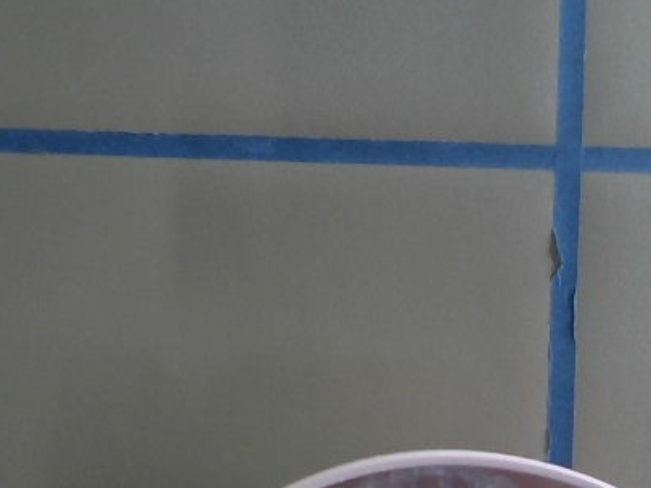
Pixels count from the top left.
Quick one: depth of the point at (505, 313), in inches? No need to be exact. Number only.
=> 11
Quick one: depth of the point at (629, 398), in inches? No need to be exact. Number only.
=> 11
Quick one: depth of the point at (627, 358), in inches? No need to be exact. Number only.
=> 11
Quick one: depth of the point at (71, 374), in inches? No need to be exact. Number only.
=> 12
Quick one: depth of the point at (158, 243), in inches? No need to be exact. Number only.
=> 12
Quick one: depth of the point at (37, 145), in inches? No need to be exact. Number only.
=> 12
